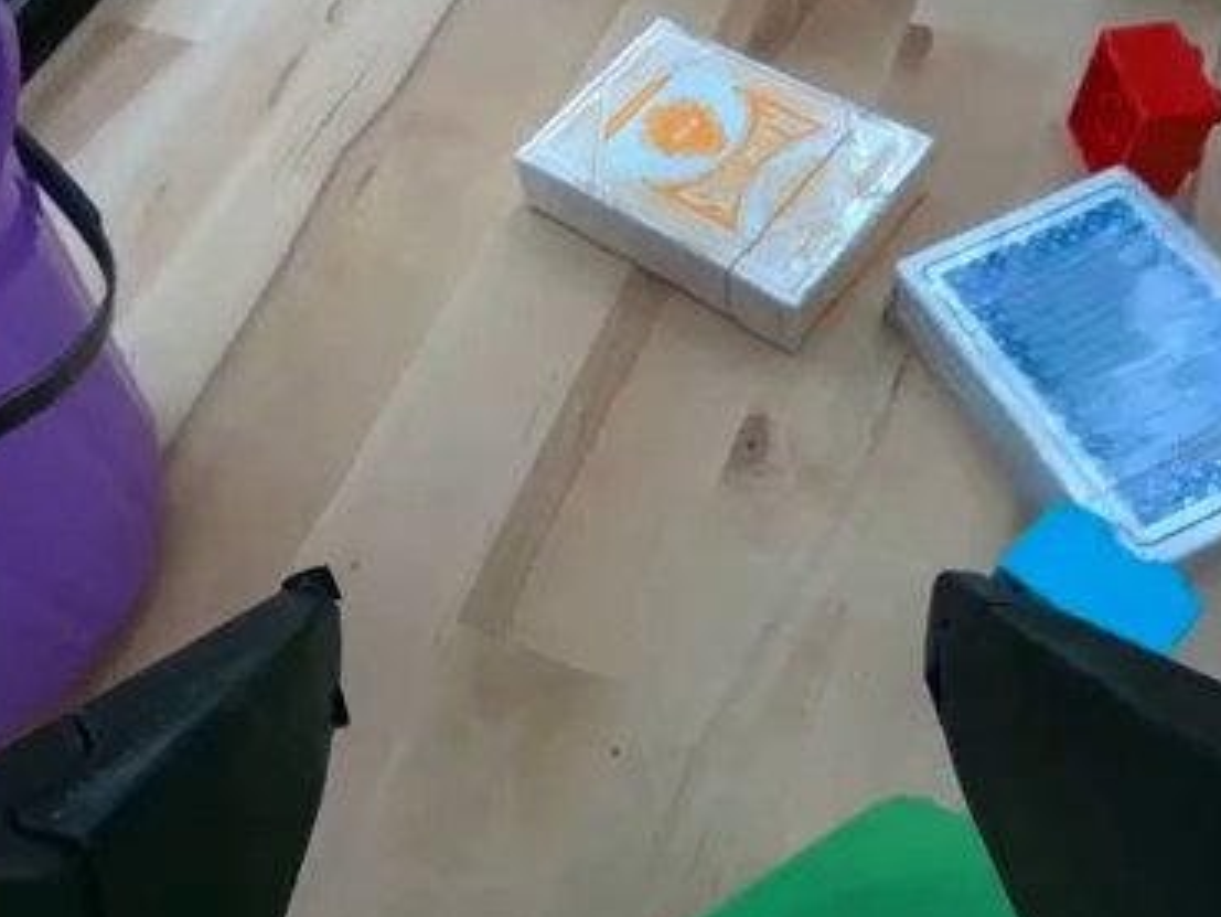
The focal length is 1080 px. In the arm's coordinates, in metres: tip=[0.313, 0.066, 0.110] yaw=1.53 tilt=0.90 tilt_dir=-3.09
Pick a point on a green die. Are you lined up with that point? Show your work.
Green die: pixel (818, 912)
Going straight down, the gripper lands at: (676, 842)
Error right in the picture ≈ 0.019 m
Error up in the picture ≈ -0.022 m
Picture right, in the arm's axes = (cos(yaw), sin(yaw)) = (cos(1.53), sin(1.53)) = (0.041, 0.999)
Picture up, in the arm's axes = (-sin(yaw), cos(yaw)) = (-0.999, 0.041)
Move = error right * picture right + error up * picture up = 0.019 * (0.041, 0.999) + (-0.022) * (-0.999, 0.041) = (0.023, 0.018) m
Goal = tip + move = (0.313, 0.066) + (0.023, 0.018) = (0.336, 0.084) m
Distance to move = sqrt(0.023^2 + 0.018^2) = 0.029 m
Lined up (within 0.02 m)? 0.029 >= 0.02, so no
